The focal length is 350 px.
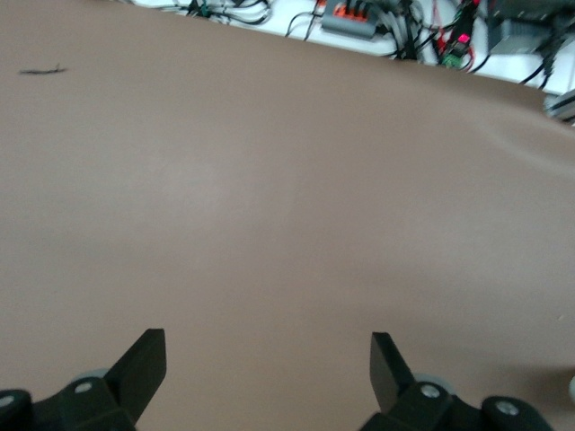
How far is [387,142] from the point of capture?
603mm

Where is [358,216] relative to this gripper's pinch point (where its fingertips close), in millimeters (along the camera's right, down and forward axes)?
(127, -67, 438)

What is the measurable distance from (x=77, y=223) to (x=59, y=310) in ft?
0.519

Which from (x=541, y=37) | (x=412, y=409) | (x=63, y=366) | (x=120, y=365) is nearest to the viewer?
(x=412, y=409)

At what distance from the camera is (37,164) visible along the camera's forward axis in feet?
2.041

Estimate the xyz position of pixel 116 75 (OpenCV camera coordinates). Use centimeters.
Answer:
(-31.4, -25.9, 62.3)

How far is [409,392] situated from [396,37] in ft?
2.060

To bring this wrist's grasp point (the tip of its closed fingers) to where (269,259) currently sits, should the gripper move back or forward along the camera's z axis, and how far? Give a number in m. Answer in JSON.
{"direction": "forward", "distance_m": 0.440}

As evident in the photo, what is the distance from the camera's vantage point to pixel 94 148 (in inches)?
24.40

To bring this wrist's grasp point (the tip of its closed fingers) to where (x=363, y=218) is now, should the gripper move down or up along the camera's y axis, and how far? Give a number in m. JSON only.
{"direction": "up", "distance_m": 0.064}

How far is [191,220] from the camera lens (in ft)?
2.003

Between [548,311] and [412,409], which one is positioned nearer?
[412,409]

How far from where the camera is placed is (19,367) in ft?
2.015

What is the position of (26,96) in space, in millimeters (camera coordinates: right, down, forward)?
(-479, -223, 627)

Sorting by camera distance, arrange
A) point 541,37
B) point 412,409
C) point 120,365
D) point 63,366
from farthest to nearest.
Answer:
point 63,366, point 541,37, point 120,365, point 412,409

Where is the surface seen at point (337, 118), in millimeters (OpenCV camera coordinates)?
(82, -175, 607)

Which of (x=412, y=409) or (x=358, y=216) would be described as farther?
(x=358, y=216)

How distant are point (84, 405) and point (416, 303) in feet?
1.899

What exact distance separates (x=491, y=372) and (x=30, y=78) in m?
0.967

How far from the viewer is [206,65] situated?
0.618m

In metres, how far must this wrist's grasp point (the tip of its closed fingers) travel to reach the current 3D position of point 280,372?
0.480

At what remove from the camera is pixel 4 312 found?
0.617 meters

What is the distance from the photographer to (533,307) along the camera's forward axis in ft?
1.937

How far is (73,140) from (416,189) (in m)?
0.616

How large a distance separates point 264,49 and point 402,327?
1.779ft

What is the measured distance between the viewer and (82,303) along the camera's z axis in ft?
2.011

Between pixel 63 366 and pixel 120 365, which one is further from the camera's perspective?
pixel 63 366
